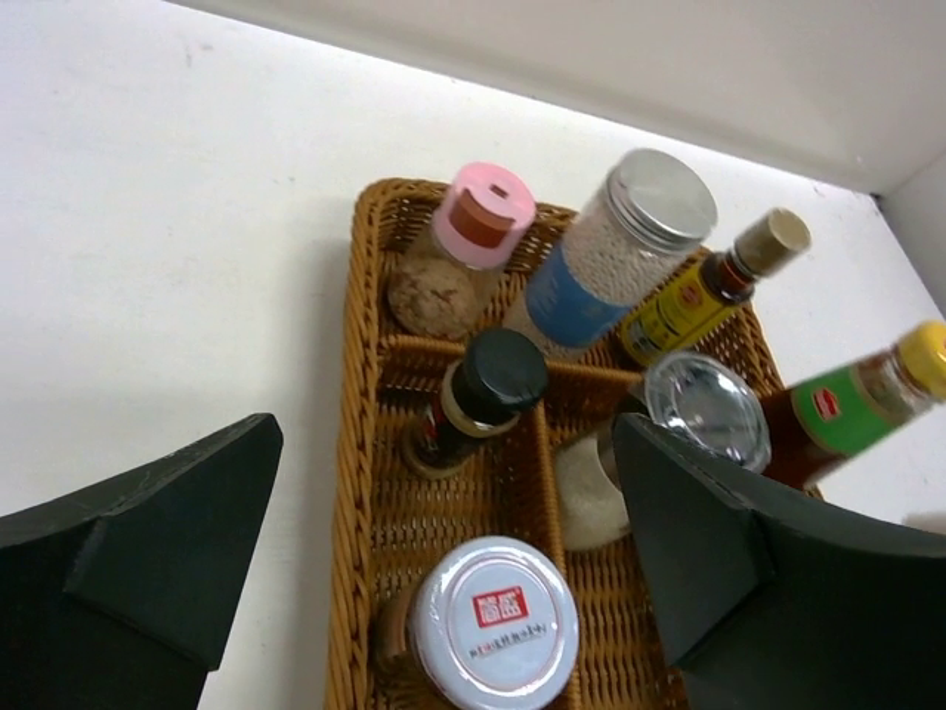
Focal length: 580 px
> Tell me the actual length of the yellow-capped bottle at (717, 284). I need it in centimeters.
around 13.7cm
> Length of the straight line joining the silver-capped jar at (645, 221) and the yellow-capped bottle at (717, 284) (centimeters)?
Somewhere around 9.0cm.
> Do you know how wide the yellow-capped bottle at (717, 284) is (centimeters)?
Looks like 3.6cm.
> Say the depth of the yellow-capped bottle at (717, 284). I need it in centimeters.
It's 33.4cm away.
